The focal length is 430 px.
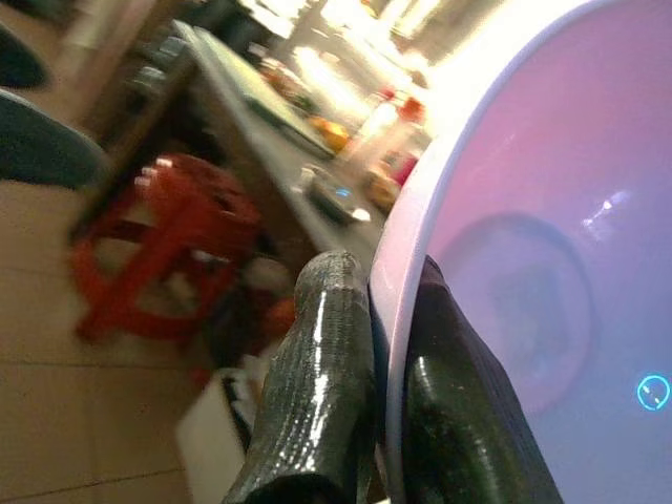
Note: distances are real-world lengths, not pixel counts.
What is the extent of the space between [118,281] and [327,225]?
64.6 centimetres

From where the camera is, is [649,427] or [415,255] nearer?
[415,255]

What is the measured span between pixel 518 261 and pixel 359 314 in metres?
0.08

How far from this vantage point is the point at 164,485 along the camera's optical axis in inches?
37.17

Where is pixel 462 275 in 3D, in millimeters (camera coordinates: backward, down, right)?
(-127, 9, 38)

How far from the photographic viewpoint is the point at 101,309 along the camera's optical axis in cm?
104.7

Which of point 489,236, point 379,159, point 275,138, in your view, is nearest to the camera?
point 489,236

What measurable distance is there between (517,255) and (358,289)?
3.11 inches

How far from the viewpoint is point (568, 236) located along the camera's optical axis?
0.14 m

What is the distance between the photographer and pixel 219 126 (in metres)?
0.86

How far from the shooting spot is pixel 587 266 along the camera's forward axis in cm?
13.9

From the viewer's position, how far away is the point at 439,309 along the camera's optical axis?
0.213 feet

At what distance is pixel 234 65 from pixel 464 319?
1.06 m

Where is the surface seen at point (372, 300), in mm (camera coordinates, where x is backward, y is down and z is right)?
(-76, 10, 7)

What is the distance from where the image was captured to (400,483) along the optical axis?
62mm

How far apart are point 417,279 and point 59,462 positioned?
1.06 metres

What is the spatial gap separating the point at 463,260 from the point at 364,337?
72 millimetres

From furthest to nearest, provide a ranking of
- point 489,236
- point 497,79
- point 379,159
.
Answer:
point 379,159
point 489,236
point 497,79

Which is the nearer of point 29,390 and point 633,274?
point 633,274

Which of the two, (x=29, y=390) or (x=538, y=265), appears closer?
(x=538, y=265)

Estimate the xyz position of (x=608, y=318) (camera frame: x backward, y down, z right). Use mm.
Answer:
(-143, 25, 92)

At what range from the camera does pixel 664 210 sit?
12.9 centimetres

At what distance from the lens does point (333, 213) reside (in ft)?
2.31
